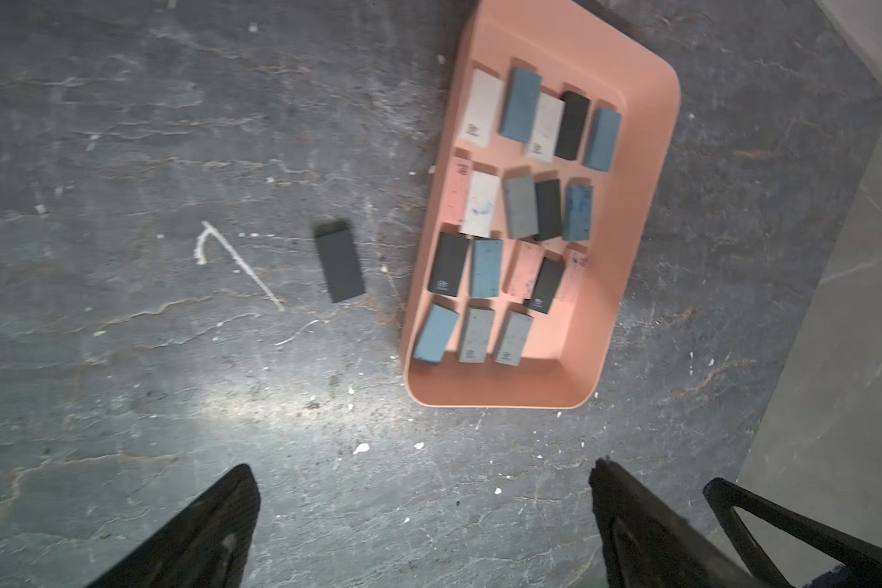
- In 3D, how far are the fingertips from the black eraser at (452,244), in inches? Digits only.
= 7.3
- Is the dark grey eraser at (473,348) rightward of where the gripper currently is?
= yes
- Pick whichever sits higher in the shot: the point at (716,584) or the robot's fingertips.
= the robot's fingertips
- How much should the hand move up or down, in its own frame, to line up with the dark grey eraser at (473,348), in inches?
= down: 3.2
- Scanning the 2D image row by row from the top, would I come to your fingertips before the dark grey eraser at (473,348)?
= no
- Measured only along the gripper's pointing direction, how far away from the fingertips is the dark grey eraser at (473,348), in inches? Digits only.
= 6.9
